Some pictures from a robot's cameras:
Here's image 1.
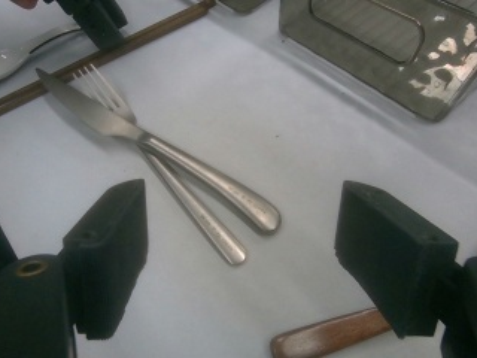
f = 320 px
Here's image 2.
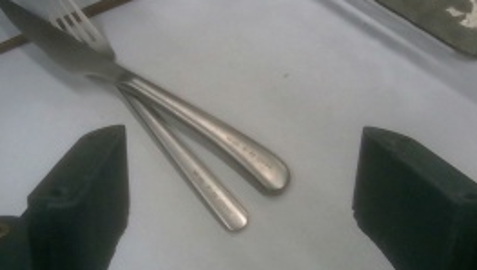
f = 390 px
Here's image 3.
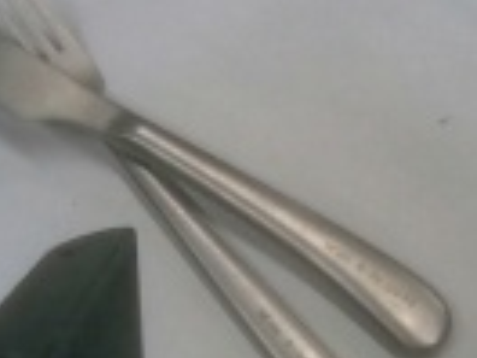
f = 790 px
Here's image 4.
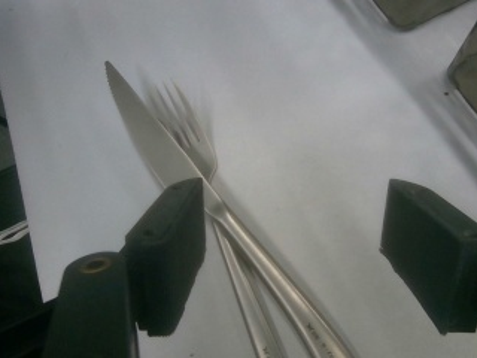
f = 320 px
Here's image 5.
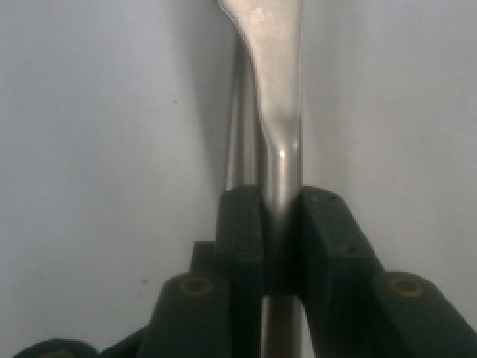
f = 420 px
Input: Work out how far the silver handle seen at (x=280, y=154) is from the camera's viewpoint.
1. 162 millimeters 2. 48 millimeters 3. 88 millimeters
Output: 3
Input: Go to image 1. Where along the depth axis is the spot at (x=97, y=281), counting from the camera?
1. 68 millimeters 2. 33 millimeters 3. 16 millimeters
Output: 1
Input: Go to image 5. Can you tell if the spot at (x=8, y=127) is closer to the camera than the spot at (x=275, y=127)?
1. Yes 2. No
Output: 2
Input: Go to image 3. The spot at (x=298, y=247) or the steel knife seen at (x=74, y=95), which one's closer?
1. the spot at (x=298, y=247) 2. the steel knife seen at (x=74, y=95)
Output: 1
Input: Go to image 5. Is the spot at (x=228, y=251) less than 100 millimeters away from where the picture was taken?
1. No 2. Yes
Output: 2
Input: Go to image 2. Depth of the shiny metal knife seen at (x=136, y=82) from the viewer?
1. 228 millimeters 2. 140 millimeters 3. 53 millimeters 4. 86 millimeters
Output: 1
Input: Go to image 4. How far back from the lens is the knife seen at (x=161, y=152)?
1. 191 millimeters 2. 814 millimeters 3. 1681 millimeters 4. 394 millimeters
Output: 1
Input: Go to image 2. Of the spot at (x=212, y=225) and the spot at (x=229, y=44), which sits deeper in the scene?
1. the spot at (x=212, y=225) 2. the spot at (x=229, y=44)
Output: 2
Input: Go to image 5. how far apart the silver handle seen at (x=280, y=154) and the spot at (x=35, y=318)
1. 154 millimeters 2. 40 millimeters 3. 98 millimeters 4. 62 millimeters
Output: 3
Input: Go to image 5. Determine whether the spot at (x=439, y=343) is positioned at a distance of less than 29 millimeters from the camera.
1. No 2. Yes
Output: 1
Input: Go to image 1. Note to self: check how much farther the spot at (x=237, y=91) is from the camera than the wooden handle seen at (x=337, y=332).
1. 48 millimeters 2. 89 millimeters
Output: 2
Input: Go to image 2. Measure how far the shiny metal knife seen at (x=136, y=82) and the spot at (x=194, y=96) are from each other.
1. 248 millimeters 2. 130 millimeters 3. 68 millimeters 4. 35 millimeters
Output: 4
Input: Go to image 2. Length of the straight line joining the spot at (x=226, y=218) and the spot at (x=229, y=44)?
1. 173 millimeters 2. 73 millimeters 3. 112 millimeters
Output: 3
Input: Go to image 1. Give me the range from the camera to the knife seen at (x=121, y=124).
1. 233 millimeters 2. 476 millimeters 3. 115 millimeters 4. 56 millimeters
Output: 1
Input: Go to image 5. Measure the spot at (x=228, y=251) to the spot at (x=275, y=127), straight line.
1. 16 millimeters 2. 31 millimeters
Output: 2
